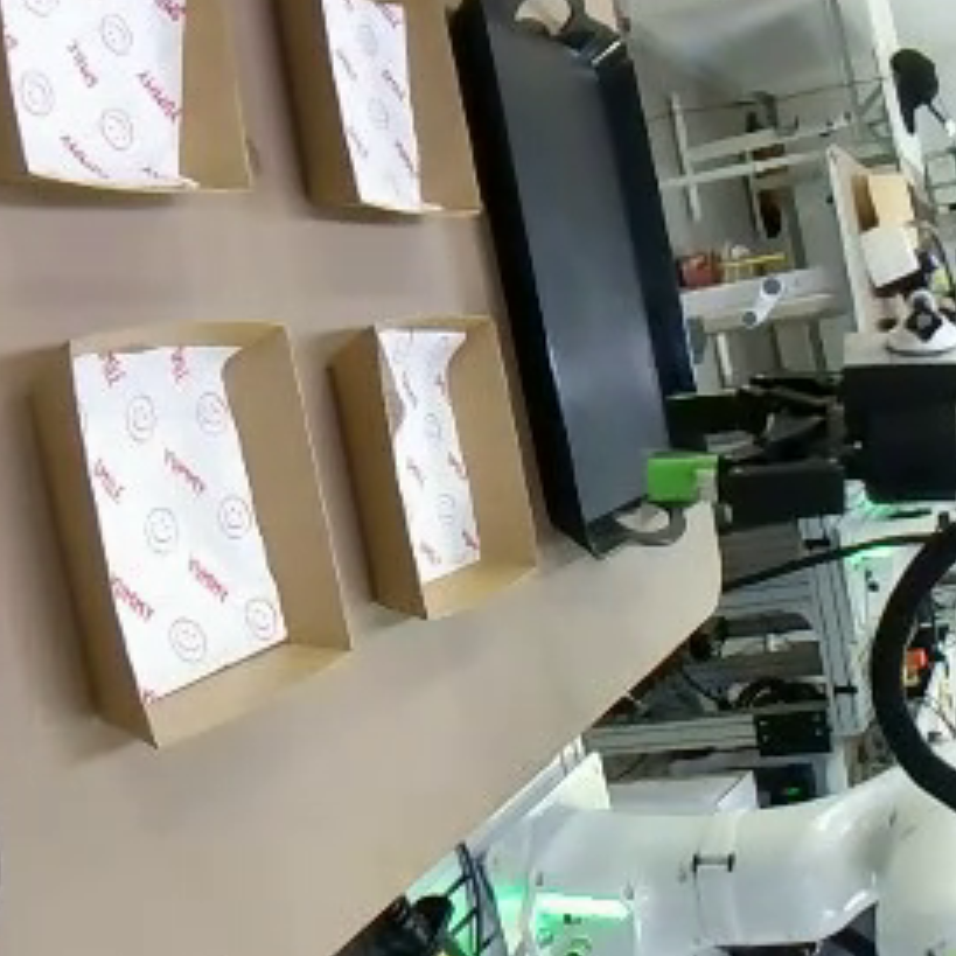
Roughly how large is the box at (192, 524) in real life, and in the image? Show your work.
Real size ≈ 15.5 cm
Edges: (152, 327), (232, 715)
Apparent size = √((232 - 152)² + (715 - 327)²) = 396 px
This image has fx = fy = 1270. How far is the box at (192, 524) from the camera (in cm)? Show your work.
Depth = focal length × real size / apparent size = 1270 × 15.5 / 396 = 49.7 cm
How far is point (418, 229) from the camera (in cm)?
68.1
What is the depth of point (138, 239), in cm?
46.6
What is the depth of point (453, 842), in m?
0.64
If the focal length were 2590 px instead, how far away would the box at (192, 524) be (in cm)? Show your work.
Depth = focal length × real size / apparent size = 2590 × 15.5 / 396 = 101.4 cm
